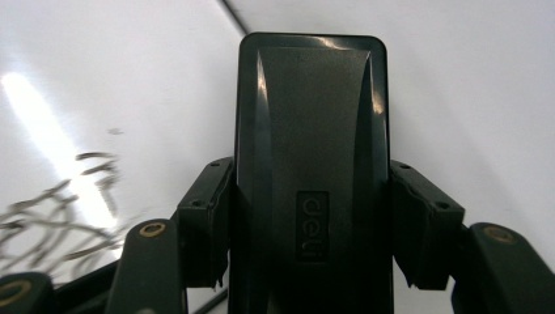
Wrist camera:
Which is the more distant of the scribble at x=62, y=209 and the point at x=407, y=226?
the scribble at x=62, y=209
Which is the more distant of the point at x=346, y=279 and the point at x=467, y=101?
the point at x=467, y=101
Which is the more distant of the point at x=109, y=38 and the black eraser at x=313, y=162?
the point at x=109, y=38
Which is the more distant of the point at x=441, y=130 and the point at x=160, y=104?
the point at x=441, y=130
Quick one: depth of the point at x=289, y=284?
7.5cm
Roughly how far is the black eraser at x=313, y=162 from the scribble at x=62, y=209 in the actual scene?
9.4cm
